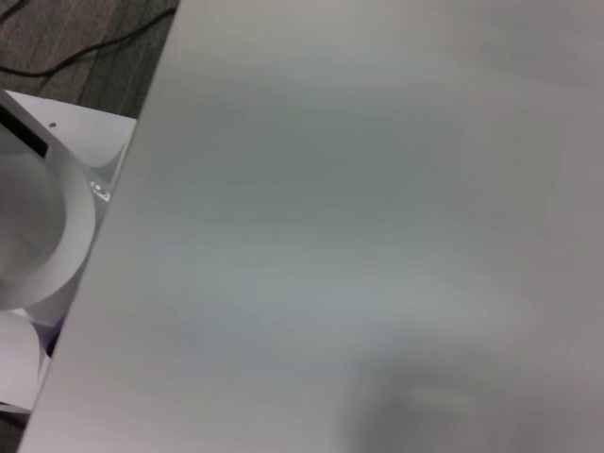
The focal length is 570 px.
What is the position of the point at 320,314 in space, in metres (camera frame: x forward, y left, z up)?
(0.209, -0.004, -0.032)

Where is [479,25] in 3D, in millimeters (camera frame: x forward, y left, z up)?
(240, -71, 84)

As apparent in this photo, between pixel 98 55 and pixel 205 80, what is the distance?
95.8 centimetres

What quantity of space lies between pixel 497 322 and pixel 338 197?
74mm

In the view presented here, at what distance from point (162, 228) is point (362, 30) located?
117 mm

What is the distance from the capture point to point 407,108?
0.23 m

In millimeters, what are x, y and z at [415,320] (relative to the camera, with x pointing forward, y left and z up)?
(207, -39, -33)

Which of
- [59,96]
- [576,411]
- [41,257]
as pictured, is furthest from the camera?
[59,96]

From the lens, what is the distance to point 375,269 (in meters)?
0.21

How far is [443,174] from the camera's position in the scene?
0.730 ft

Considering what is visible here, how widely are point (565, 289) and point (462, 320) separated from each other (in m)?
0.04

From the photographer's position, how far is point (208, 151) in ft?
0.76

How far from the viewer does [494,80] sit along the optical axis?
0.763 feet

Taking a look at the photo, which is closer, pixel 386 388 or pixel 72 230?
pixel 386 388

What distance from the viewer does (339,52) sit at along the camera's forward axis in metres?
0.24

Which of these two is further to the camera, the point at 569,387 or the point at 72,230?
the point at 72,230

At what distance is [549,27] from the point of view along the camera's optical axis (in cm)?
23.8

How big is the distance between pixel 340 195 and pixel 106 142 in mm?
615

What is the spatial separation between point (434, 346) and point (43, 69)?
1089mm

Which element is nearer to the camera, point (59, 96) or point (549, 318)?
point (549, 318)

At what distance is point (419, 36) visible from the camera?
0.24 meters

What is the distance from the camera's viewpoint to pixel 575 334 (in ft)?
0.67

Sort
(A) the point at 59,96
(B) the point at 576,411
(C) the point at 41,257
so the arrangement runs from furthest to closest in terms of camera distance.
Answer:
(A) the point at 59,96 > (C) the point at 41,257 > (B) the point at 576,411
